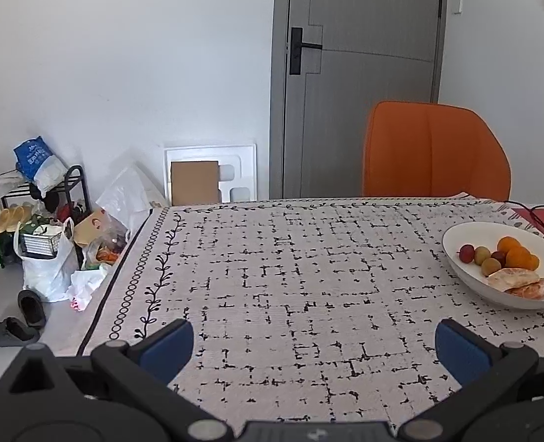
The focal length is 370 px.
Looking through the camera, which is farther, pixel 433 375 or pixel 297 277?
pixel 297 277

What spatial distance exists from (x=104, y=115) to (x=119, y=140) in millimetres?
153

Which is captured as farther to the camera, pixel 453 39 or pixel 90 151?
pixel 90 151

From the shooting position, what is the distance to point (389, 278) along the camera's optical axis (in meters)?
0.436

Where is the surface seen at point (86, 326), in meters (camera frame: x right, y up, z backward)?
(-0.206, -0.112, -0.355)

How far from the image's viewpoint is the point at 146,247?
0.513 m

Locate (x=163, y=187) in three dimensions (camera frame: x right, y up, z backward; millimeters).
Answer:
(-564, 176, -1847)

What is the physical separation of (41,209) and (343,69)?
170.4 centimetres

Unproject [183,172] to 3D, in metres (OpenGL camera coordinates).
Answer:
(-0.445, 0.243, -1.795)

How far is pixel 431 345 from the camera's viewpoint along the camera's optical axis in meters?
0.330

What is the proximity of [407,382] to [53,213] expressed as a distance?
6.316 ft

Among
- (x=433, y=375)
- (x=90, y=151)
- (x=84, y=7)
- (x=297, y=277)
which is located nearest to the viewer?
(x=433, y=375)

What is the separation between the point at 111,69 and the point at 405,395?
1.852 metres

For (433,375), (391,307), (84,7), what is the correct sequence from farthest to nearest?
(84,7) → (391,307) → (433,375)

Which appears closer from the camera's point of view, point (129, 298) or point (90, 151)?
point (129, 298)

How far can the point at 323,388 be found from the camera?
11.50 inches

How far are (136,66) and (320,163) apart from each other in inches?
42.13

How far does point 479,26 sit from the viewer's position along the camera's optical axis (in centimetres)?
129.5

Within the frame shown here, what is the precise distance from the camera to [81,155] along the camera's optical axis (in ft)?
5.795

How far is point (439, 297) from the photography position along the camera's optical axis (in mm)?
397

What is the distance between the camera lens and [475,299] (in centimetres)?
39.0

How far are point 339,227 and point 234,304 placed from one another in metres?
0.236

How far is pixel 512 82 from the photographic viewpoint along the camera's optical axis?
3.782 ft
